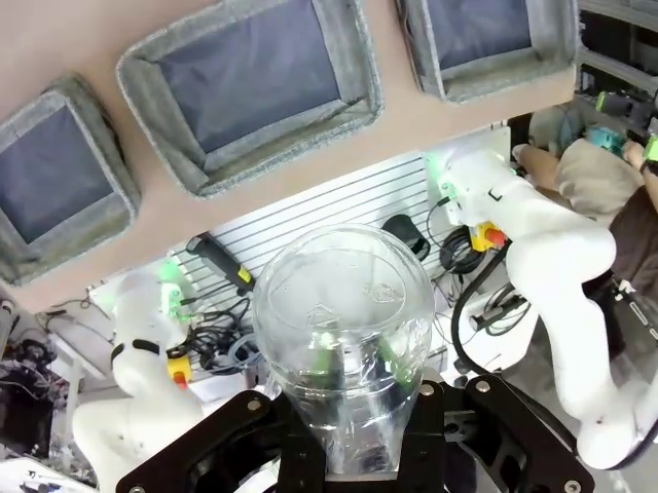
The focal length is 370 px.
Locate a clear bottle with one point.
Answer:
(339, 298)

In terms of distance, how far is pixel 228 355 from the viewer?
95.1 centimetres

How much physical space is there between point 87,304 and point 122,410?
1.400m

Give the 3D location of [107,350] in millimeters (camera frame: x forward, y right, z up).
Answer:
(1848, -1311, -576)

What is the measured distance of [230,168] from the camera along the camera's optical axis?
49.8 centimetres

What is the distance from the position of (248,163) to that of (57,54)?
32.0cm

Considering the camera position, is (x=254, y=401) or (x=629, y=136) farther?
(x=629, y=136)

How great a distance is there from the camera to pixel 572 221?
0.569m

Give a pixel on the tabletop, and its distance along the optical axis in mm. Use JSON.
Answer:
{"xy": [94, 31], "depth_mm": 343}

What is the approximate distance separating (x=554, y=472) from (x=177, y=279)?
2.697 ft

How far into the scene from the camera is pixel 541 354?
2.503m

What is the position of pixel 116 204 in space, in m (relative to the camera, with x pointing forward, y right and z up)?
(0.495, -0.325, 0.071)

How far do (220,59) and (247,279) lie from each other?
0.512 metres

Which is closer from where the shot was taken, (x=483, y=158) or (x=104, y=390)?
(x=483, y=158)

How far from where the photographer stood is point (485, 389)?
0.344 feet

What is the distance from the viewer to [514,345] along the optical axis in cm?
129.3

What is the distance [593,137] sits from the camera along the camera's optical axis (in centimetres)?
181.0

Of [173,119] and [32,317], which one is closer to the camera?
[173,119]

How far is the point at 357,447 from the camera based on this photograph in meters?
0.095
